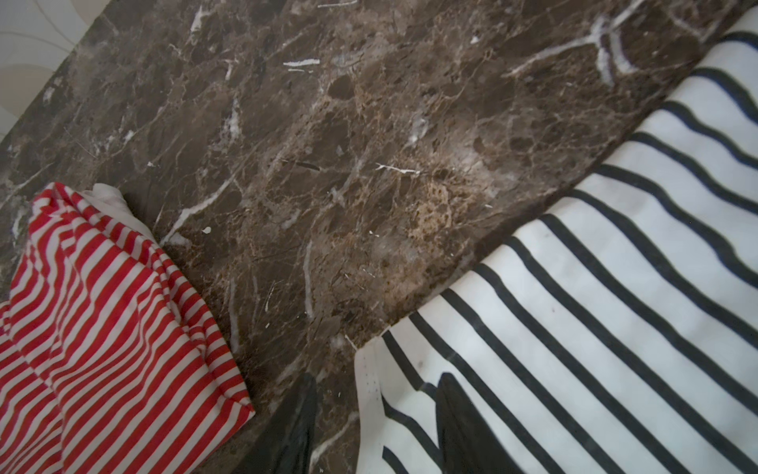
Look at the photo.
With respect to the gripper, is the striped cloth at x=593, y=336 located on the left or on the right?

right

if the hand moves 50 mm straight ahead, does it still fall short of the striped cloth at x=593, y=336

no

